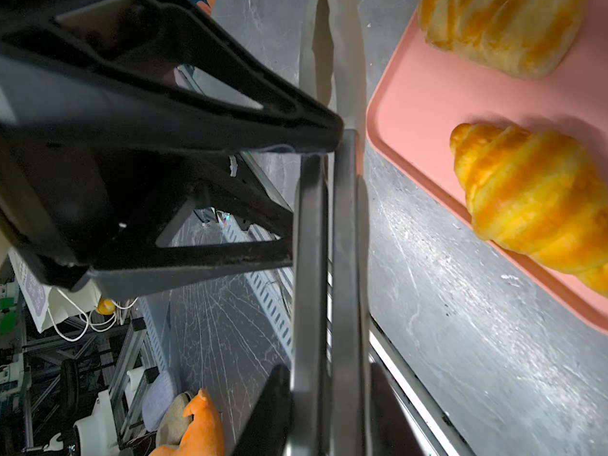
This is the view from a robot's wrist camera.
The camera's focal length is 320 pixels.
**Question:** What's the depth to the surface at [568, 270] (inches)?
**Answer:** About 7.7 inches.

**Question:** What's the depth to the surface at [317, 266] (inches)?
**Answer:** About 3.5 inches.

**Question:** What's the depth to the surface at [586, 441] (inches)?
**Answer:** About 8.6 inches.

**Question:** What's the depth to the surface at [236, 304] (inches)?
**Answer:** About 20.4 inches.

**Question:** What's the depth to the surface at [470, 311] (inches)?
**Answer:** About 10.6 inches.

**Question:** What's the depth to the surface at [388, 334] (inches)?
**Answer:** About 13.0 inches.

